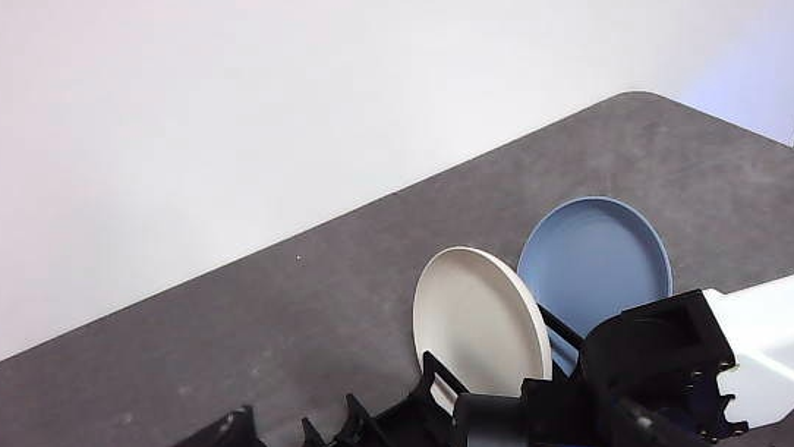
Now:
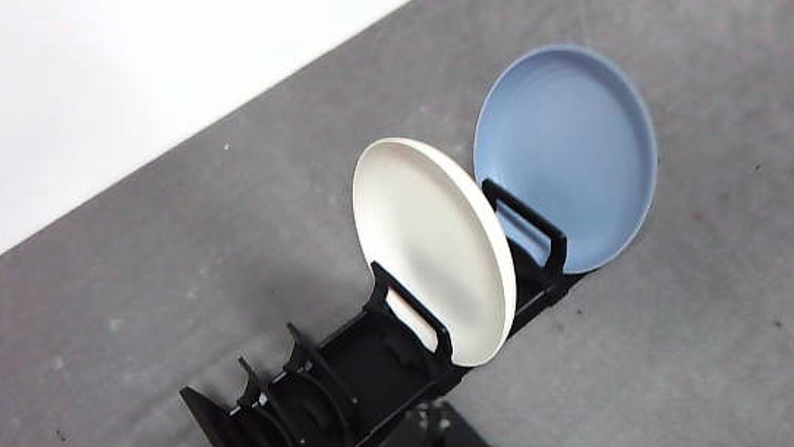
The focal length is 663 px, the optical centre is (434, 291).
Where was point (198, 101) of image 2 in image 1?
[281, 218]
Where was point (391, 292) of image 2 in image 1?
[437, 380]
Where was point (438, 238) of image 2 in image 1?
[486, 335]
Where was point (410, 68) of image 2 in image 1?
[462, 212]
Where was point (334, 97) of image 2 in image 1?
[395, 228]
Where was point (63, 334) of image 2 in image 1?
[135, 394]
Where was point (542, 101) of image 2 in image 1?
[579, 240]
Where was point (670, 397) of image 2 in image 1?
out of view
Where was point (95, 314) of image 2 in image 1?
[167, 380]
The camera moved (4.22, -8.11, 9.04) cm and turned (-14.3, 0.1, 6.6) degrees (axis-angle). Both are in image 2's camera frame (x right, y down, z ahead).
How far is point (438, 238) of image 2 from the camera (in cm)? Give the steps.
Same point in image 1: (486, 335)
Lens distortion: small
With the camera's turn undone = (486, 335) rotated by (14.3, -0.1, -6.6) degrees = (481, 162)
Shift in y = 162 - 238 = -76 px
Pixels from centre = 162 - 291 = -129 px
Depth = (focal length · move down - pixels from centre · move ahead) / shift = (663 · (-8.11) - (-129) · 9.04) / (-76) = (-5376.93 - (-1166.16)) / (-76) = -4210.77 / (-76) = 55.4 cm
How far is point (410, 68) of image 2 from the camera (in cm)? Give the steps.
Same point in image 1: (462, 212)
Lens distortion: small
With the camera's turn undone = (462, 212) rotated by (14.3, -0.1, -6.6) degrees = (443, 33)
Shift in y = 33 - 68 = -35 px
Pixels from centre = 33 - 291 = -258 px
Depth = (focal length · move down - pixels from centre · move ahead) / shift = (663 · (-8.11) - (-258) · 9.04) / (-35) = (-5376.93 - (-2332.32)) / (-35) = -3044.61 / (-35) = 87.0 cm
